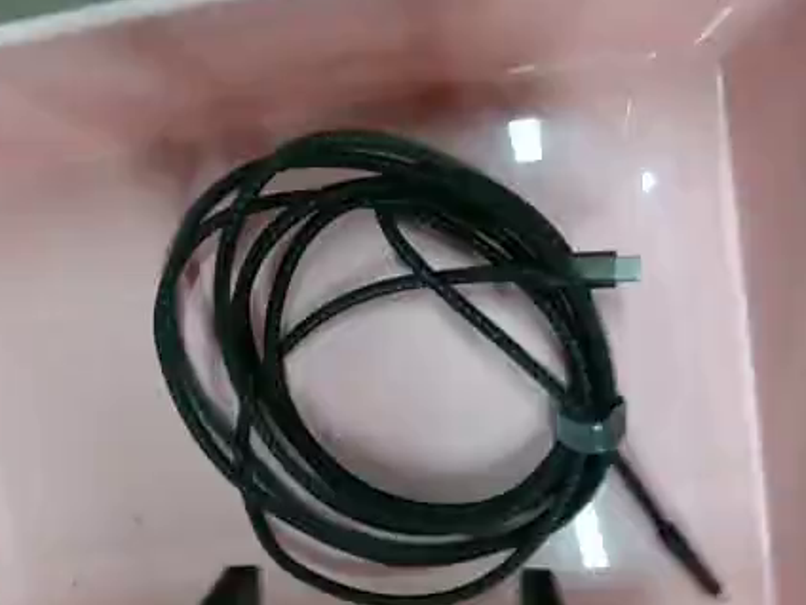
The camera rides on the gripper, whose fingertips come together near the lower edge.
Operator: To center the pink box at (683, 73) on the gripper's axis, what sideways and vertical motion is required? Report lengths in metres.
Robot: right by 0.088 metres and up by 0.132 metres
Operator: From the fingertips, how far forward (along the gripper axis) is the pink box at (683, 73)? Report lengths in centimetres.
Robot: 10.1 centimetres
